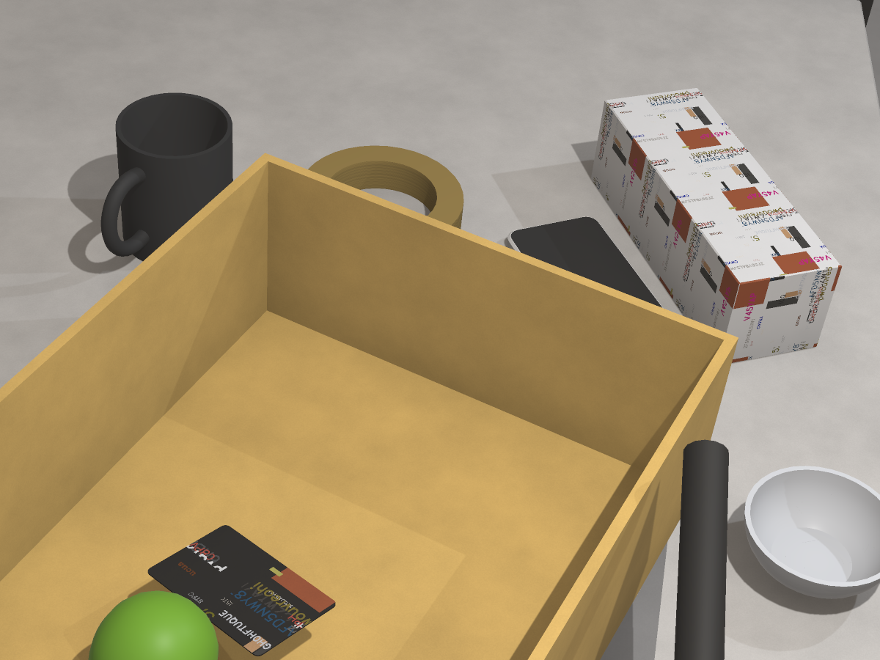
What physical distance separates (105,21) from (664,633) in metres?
0.696

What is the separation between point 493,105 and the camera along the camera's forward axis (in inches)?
47.93

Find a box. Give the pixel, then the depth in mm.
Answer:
[713, 223], 1012 mm

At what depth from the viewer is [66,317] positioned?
1002mm

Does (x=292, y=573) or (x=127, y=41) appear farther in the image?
(x=127, y=41)

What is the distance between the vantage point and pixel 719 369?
833 millimetres

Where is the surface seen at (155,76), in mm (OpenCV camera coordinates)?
(-217, -193, 1211)

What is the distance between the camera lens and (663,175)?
1.047m

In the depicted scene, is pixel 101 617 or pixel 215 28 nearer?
pixel 101 617

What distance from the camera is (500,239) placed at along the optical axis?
3.593ft

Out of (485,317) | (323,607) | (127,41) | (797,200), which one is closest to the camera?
(323,607)

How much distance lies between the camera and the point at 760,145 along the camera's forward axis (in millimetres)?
1205

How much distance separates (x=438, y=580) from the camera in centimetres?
86.3

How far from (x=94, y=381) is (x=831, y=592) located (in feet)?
1.341

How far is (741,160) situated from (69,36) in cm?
53.6

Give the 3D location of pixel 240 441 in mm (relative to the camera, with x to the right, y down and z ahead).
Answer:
(-117, 65, 928)

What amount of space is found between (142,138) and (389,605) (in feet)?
1.242

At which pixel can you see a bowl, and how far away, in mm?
[815, 531], 910 mm

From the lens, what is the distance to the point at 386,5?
1316 mm
